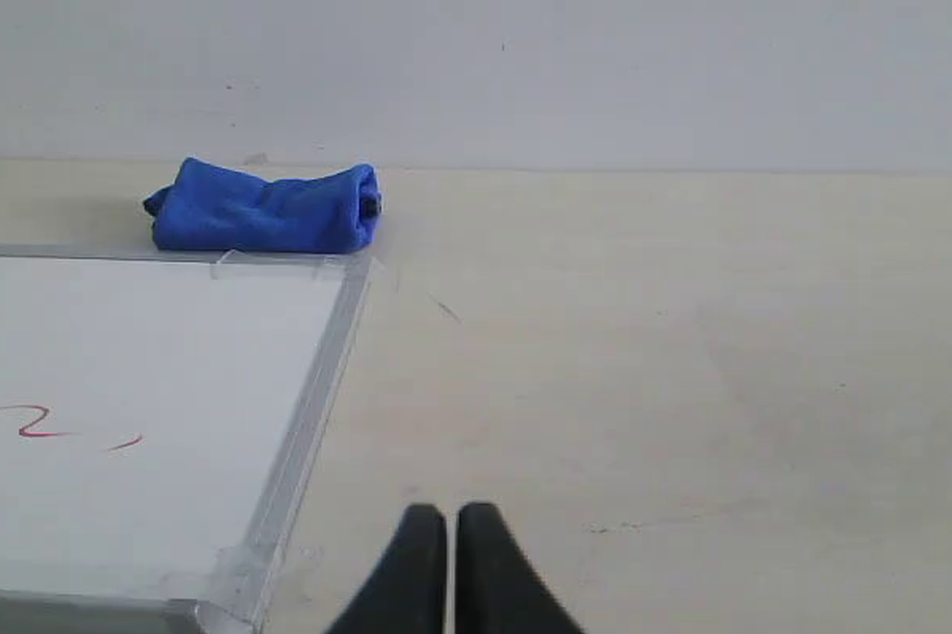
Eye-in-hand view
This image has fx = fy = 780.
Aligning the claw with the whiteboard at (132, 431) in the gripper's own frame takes 16.3 centimeters left and 10.6 centimeters down.
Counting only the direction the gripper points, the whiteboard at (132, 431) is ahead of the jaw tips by 25.9 centimeters.
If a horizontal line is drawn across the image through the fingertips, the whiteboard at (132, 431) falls above it.
